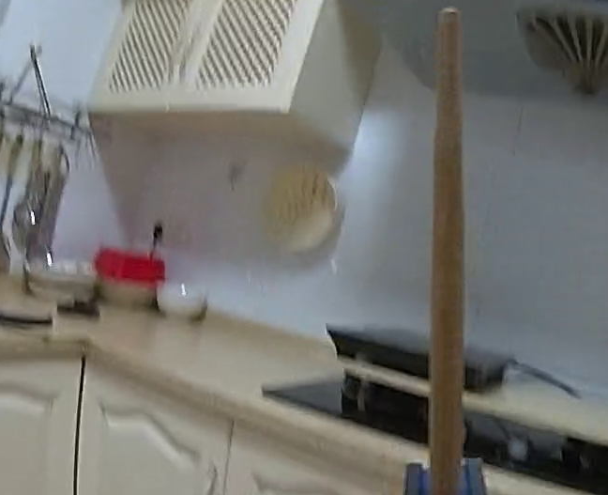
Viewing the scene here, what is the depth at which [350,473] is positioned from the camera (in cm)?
79.2

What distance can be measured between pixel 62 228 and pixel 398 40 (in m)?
1.114

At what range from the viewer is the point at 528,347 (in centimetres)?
122.2

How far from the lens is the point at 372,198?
147.7 centimetres

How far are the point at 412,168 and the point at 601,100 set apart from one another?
497 mm

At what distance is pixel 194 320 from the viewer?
165.6 cm

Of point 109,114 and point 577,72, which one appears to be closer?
point 577,72

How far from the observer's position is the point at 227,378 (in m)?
1.024

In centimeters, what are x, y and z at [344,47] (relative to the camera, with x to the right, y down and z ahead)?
(8.2, -49.7, 137.7)

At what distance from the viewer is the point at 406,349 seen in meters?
0.911

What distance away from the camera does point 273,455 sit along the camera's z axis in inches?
33.95

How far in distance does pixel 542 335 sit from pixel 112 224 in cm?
136.2

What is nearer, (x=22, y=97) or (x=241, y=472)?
(x=241, y=472)

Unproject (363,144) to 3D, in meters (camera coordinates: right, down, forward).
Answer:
(0.150, -0.274, 1.513)

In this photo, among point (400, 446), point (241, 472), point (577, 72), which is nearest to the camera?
point (400, 446)

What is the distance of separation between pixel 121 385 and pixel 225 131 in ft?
2.634

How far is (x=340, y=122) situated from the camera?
144.4cm
